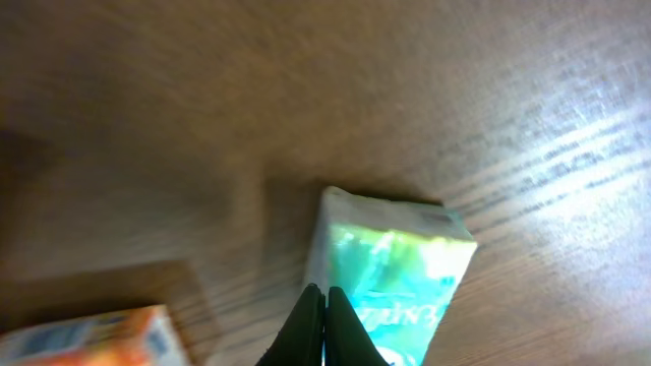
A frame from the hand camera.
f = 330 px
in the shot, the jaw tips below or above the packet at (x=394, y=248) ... below
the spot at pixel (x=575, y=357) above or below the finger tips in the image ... below
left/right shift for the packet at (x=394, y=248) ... right: 2.3 centimeters
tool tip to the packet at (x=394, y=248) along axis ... 1.4 centimeters
